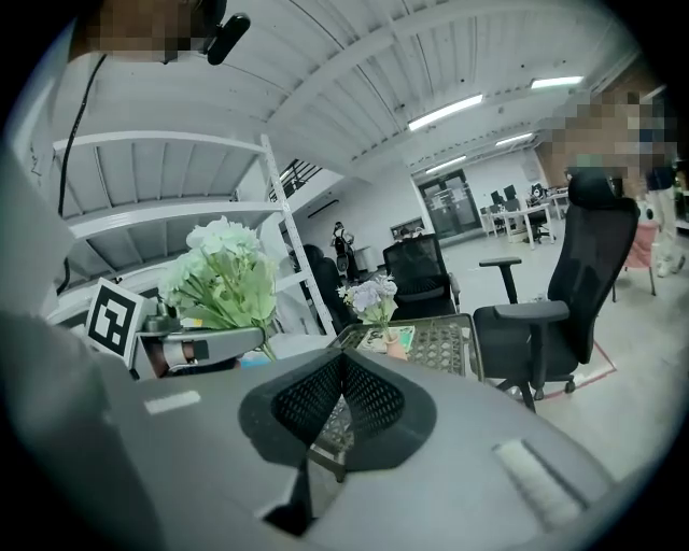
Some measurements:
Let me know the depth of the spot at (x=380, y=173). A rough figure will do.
approx. 381cm
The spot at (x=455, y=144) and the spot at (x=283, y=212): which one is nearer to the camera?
the spot at (x=283, y=212)
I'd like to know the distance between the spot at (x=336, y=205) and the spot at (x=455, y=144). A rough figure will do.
approx. 360cm
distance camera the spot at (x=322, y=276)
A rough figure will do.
approx. 122cm
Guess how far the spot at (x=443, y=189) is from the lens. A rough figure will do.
approx. 404cm
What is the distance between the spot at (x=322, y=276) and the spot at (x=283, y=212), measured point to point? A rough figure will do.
approx. 54cm
